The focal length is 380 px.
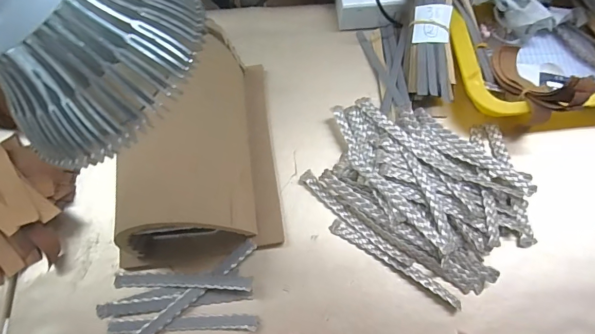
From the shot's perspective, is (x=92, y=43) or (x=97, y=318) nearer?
(x=92, y=43)

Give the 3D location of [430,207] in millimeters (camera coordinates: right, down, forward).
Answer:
(126, 39, 361)

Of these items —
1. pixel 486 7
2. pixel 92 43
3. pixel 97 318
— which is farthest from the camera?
pixel 486 7

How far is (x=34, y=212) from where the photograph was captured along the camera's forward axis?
1.177ft

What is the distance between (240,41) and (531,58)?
0.338 m

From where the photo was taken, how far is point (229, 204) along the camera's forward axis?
12.56 inches

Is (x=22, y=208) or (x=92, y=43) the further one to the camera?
(x=22, y=208)

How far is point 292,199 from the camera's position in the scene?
0.389 metres

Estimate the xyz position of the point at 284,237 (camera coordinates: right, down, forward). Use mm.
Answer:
(-13, 70, 373)

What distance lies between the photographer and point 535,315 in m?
0.346

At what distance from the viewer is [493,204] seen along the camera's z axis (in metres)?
0.365

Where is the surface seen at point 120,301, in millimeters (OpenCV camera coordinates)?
(-164, 125, 352)

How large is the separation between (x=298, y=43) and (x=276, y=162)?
161 mm

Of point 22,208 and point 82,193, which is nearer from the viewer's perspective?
point 22,208

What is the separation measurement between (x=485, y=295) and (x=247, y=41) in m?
0.374

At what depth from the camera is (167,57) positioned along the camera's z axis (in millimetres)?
133

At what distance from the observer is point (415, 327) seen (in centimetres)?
34.4

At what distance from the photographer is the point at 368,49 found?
45.1cm

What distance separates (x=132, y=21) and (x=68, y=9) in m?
0.018

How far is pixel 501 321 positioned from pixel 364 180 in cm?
17.7

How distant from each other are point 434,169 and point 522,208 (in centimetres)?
9.1

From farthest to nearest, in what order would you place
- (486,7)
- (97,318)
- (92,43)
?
(486,7), (97,318), (92,43)

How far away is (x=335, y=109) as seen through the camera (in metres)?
0.404
